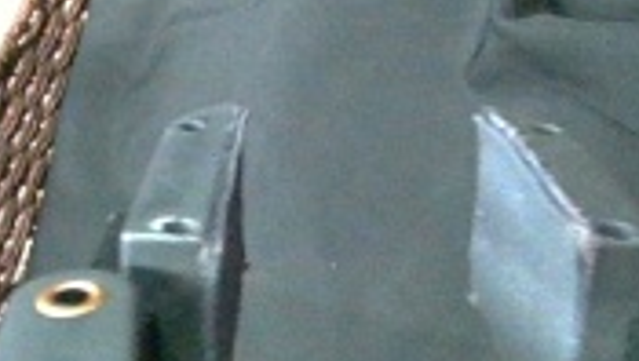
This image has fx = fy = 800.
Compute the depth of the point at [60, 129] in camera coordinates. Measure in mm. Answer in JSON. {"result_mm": 328}
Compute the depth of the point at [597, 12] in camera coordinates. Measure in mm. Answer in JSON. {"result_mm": 216}
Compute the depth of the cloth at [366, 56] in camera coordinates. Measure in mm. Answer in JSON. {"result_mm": 239}
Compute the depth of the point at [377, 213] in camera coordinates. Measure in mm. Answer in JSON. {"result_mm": 228}
